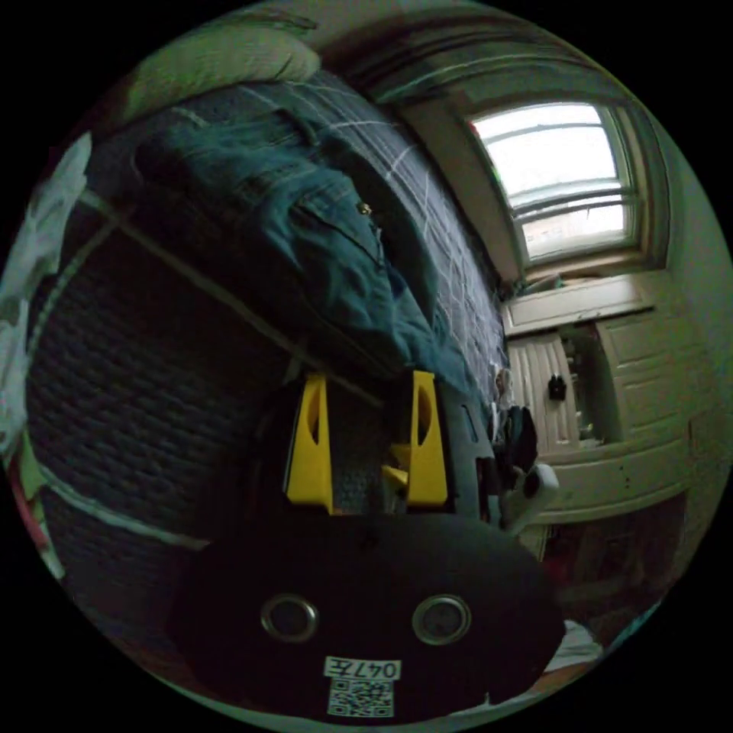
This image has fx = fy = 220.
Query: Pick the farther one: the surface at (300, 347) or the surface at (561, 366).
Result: the surface at (561, 366)
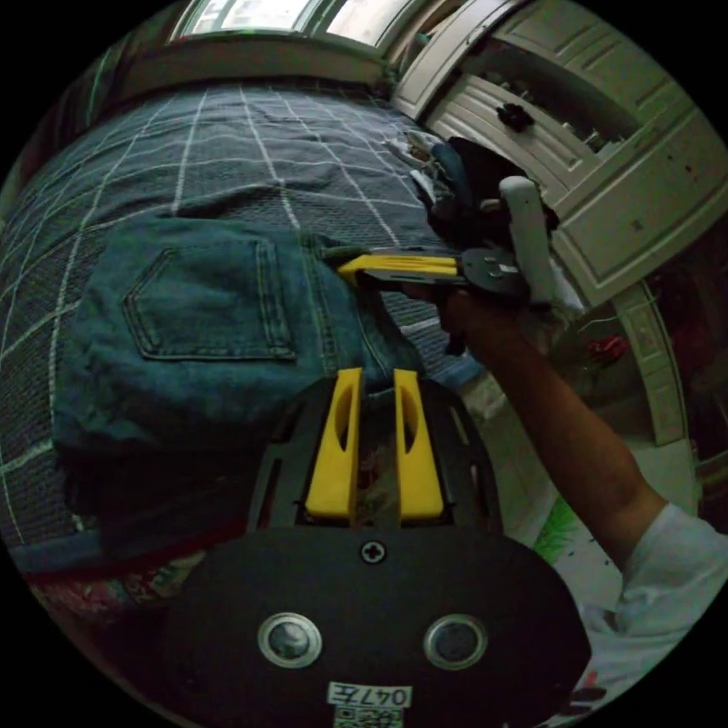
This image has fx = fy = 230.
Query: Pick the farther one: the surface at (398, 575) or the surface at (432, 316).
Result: the surface at (432, 316)
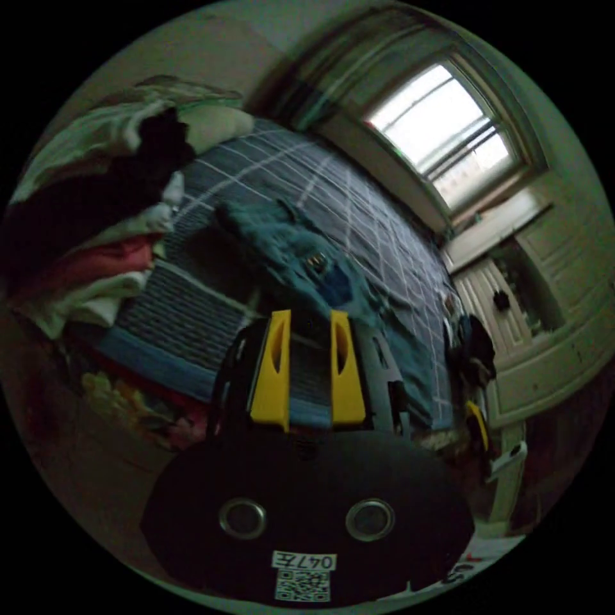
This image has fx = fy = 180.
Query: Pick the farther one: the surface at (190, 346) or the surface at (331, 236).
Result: the surface at (331, 236)
